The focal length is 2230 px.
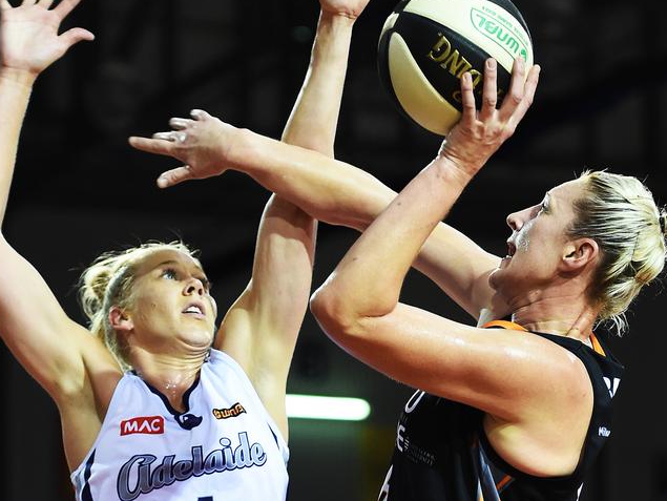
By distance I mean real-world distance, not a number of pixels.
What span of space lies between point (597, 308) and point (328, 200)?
727mm

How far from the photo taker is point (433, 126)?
451 centimetres

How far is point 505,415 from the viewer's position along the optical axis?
4.23 metres

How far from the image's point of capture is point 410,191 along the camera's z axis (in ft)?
13.5

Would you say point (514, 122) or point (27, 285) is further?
point (27, 285)

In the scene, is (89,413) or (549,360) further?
(89,413)

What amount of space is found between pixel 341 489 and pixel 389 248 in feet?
32.9

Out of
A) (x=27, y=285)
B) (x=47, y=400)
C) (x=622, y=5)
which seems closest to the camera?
(x=27, y=285)

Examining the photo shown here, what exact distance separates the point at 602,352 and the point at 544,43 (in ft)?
35.2

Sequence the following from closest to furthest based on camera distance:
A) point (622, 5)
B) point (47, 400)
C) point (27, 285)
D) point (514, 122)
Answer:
point (514, 122), point (27, 285), point (47, 400), point (622, 5)

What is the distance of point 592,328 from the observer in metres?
4.78

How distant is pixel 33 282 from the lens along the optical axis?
5043 mm

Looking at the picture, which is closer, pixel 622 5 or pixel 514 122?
pixel 514 122

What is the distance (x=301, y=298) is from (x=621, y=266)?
109 centimetres

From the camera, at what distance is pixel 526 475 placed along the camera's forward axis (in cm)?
431

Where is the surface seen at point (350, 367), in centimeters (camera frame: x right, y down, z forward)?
(11, 75, 1432)

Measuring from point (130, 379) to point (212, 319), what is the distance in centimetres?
30

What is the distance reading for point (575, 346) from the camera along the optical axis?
4.43 meters

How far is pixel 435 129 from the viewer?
178 inches

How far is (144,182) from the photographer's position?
14.0m

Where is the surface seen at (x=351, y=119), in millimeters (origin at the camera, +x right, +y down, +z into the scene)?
(118, -870, 14750)

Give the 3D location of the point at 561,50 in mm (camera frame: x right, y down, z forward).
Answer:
(1577, -1381, 15398)

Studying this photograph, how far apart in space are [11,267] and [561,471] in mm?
1421
